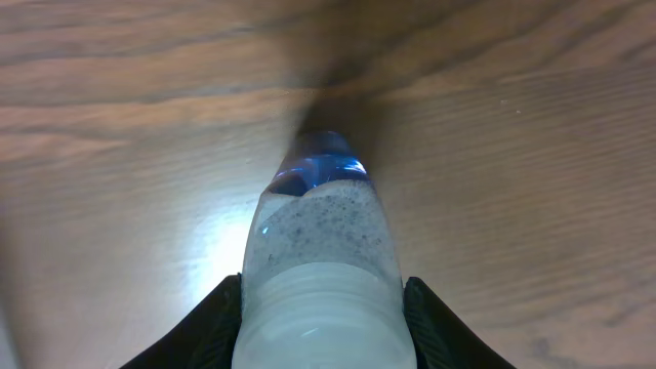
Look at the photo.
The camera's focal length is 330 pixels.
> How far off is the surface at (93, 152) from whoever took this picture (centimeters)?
Close to 19.4 centimeters.
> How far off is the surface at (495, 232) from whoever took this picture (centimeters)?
Close to 21.3 centimeters.
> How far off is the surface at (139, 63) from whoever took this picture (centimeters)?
Close to 18.2 centimeters.
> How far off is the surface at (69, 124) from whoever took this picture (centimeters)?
Close to 19.0 centimeters.
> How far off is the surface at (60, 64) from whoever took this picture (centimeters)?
Close to 18.1 centimeters.
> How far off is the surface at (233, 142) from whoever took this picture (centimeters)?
Close to 19.5 centimeters.
